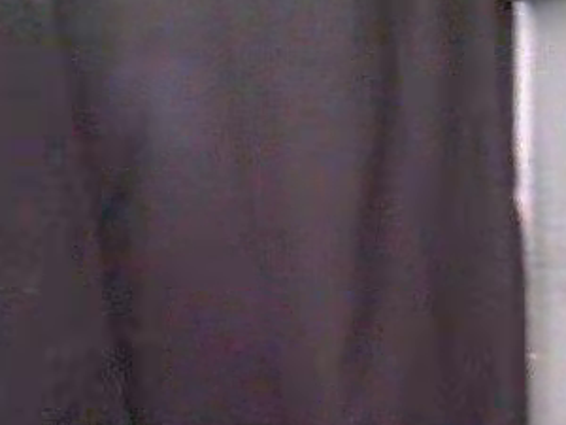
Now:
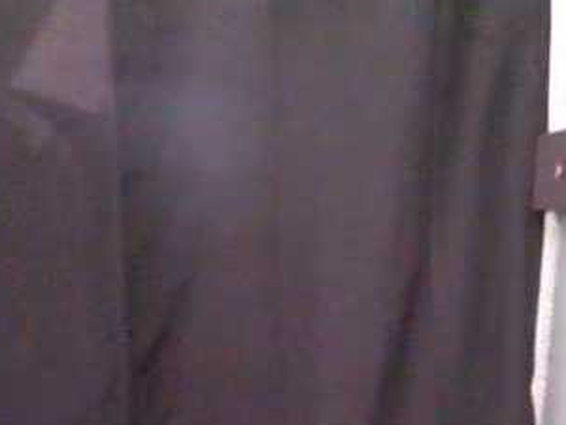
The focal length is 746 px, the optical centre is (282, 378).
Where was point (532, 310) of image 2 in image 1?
[511, 113]
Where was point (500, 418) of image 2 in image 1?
[488, 232]
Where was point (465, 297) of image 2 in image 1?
[439, 106]
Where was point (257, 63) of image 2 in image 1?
out of view
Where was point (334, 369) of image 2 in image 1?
[310, 200]
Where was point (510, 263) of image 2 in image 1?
[483, 63]
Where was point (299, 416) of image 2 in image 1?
[279, 255]
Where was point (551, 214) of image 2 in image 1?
[523, 1]
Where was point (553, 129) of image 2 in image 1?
out of view
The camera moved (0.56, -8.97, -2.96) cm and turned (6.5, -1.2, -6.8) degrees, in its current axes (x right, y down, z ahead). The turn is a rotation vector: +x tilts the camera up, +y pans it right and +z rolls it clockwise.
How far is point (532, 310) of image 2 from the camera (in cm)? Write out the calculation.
Match in image 1: (511, 113)
Lens distortion: small
Corrected for the turn = (511, 113) rotated by (-6.5, 1.2, 6.8) degrees = (545, 232)
Shift in y = 232 - 310 = -78 px
Pixels from centre = 232 - 378 = -146 px
Depth = (focal length * move down - pixels from centre * move ahead) / shift = (746 * (-8.97) - (-146) * (-2.96)) / (-78) = (-6691.62 - 432.16) / (-78) = -7123.78 / (-78) = 91.3 cm
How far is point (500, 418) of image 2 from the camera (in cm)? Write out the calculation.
Match in image 1: (488, 232)
Lens distortion: small
Corrected for the turn = (488, 232) rotated by (-6.5, 1.2, 6.8) degrees = (513, 343)
Shift in y = 343 - 418 = -75 px
Pixels from centre = 343 - 378 = -35 px
Depth = (focal length * move down - pixels from centre * move ahead) / shift = (746 * (-8.97) - (-35) * (-2.96)) / (-75) = (-6691.62 - 103.6) / (-75) = -6795.22 / (-75) = 90.6 cm
